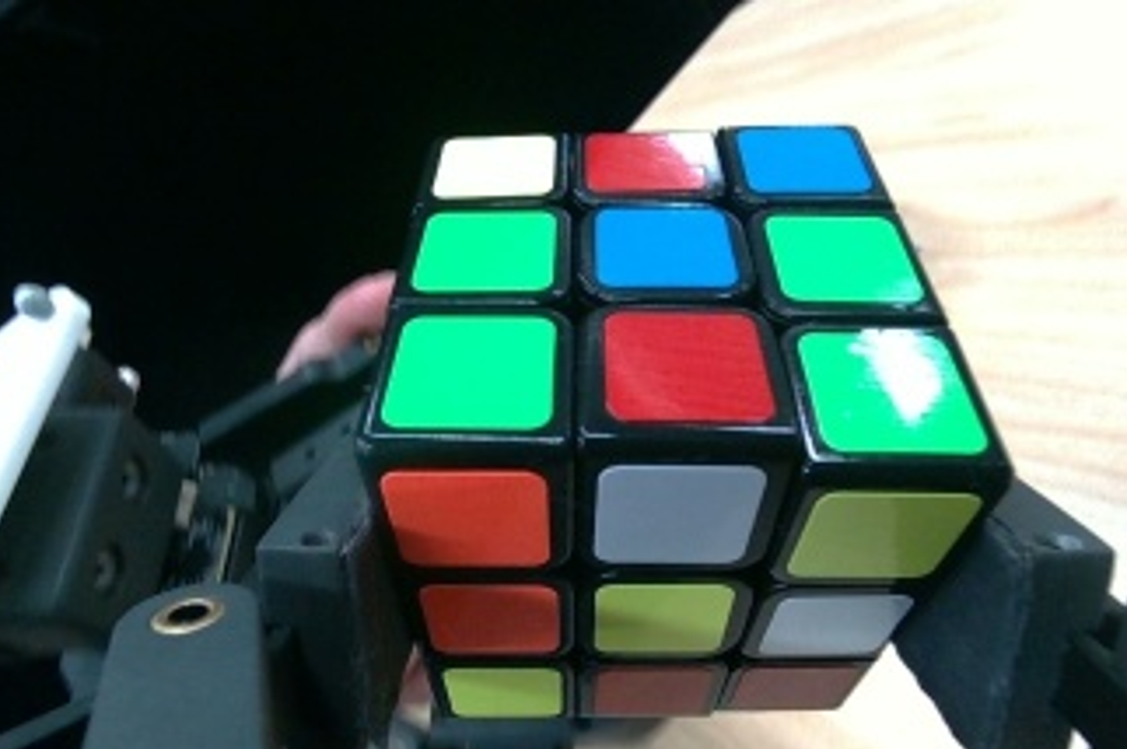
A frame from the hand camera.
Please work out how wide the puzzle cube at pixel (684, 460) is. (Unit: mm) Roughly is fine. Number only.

58

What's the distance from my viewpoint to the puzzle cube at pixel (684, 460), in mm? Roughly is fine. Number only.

70

